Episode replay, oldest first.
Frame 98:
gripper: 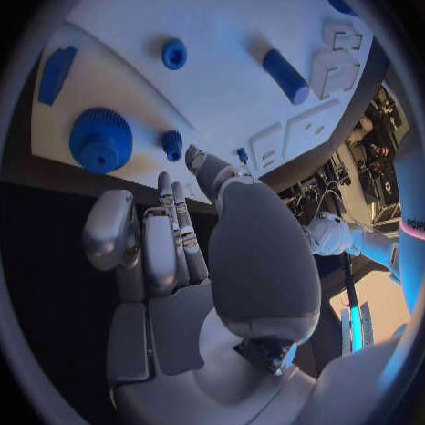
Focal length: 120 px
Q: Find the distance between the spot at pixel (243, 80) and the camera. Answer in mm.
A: Depth: 76 mm.
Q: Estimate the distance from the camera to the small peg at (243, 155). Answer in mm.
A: It's 178 mm away.
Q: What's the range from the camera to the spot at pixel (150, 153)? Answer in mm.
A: Roughly 126 mm from the viewpoint.
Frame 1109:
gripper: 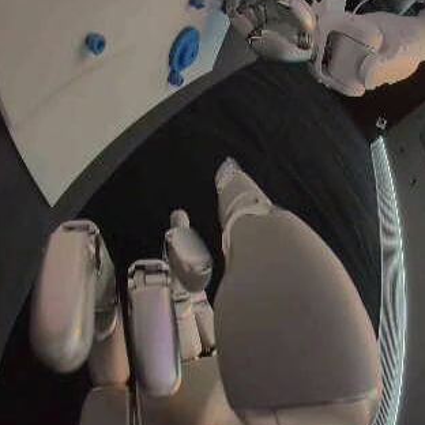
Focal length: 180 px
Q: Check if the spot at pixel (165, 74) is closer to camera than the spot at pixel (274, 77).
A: Yes.
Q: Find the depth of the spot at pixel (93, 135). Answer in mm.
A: Its depth is about 196 mm.
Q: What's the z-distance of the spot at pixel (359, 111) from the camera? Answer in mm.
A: I'd say 2013 mm.
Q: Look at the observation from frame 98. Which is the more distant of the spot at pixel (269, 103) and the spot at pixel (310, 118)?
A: Probably the spot at pixel (310, 118).
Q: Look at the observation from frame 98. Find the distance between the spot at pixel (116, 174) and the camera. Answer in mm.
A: I'd estimate 127 mm.
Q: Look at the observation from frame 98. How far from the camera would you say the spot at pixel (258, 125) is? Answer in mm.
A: Looks like 142 mm.
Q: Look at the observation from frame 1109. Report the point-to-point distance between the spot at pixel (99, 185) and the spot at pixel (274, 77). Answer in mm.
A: approx 1402 mm
